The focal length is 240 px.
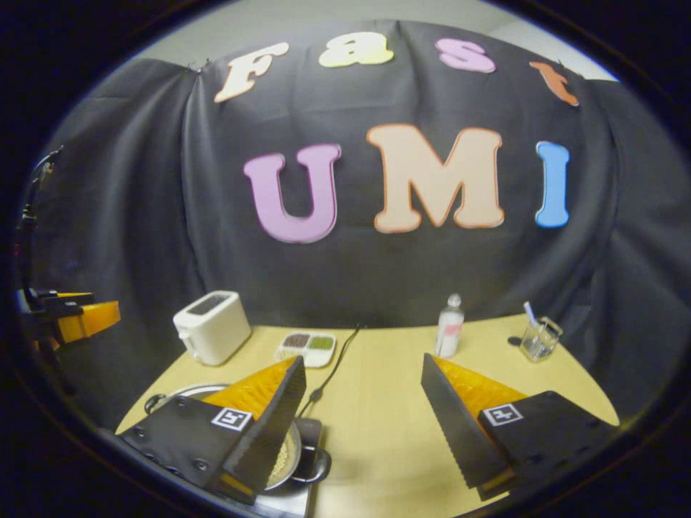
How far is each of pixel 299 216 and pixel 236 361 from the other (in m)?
0.516

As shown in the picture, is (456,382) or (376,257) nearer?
(456,382)

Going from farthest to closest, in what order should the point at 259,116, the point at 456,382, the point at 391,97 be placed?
1. the point at 259,116
2. the point at 391,97
3. the point at 456,382

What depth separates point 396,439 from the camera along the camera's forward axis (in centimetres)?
28.8

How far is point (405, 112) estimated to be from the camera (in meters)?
0.487

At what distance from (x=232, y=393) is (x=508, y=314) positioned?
84.5 centimetres

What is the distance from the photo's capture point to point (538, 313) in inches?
24.02

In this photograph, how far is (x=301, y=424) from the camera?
0.300m

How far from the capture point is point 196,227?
69.6cm

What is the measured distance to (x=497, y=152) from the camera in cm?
47.7

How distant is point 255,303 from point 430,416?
2.248 ft

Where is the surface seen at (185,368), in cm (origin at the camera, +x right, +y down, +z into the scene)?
(-55.0, 40.8, 55.7)

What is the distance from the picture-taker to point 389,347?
1.930ft

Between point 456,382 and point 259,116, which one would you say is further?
point 259,116

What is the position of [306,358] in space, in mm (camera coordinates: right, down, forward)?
(-101, 285, 535)

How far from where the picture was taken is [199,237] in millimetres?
706

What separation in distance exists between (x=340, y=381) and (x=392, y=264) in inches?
15.13
